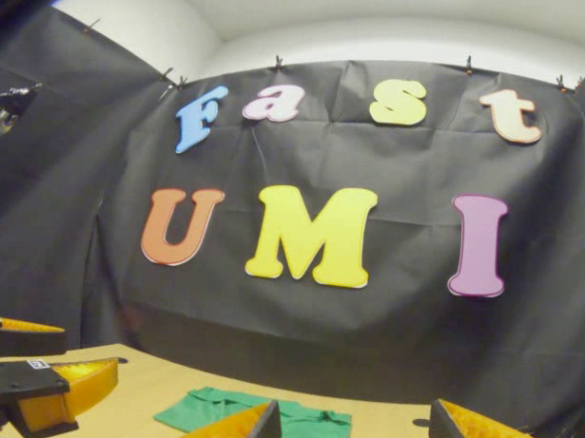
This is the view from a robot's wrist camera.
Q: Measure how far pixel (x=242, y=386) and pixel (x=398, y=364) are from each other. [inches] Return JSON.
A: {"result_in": 17.4}
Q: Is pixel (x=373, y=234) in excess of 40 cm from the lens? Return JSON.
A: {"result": true}
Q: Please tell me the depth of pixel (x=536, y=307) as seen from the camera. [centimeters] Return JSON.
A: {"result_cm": 57.5}
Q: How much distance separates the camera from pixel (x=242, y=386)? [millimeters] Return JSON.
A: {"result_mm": 724}
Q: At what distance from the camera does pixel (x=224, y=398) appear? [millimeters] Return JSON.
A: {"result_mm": 602}
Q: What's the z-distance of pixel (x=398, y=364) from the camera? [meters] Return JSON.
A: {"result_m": 0.670}
